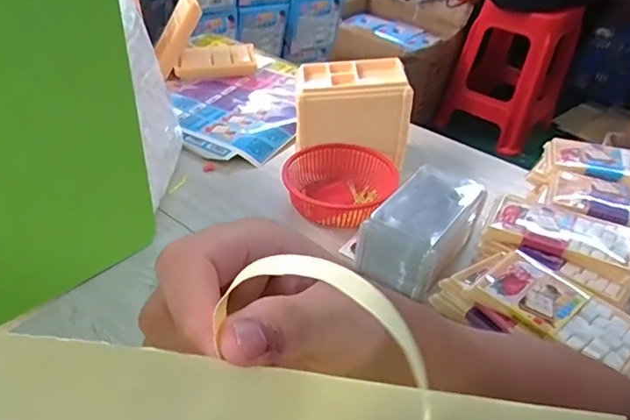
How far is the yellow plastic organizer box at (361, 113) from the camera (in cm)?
65.5
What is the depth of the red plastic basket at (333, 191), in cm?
61.4
